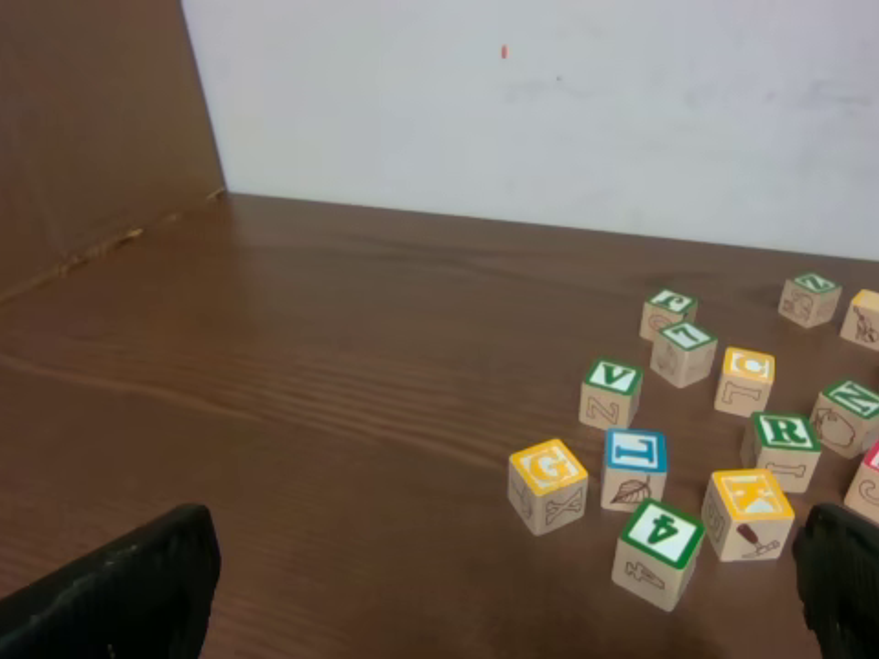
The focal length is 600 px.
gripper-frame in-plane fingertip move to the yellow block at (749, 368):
151mm to the right, 108mm down
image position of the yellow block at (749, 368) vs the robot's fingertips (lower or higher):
higher
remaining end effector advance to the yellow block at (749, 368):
244mm
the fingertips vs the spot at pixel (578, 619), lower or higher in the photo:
higher
